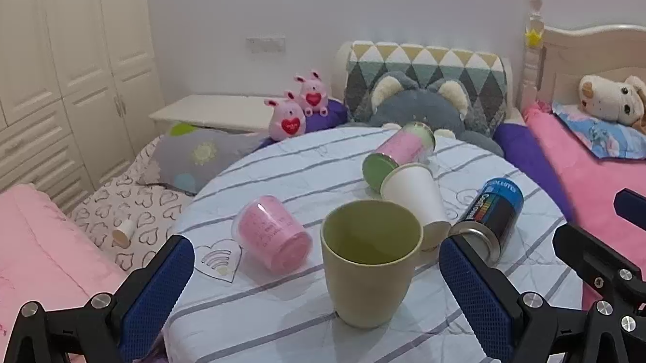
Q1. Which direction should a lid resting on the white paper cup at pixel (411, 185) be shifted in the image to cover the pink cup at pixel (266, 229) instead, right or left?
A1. left

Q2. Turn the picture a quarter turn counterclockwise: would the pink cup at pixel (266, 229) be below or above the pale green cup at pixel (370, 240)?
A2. below

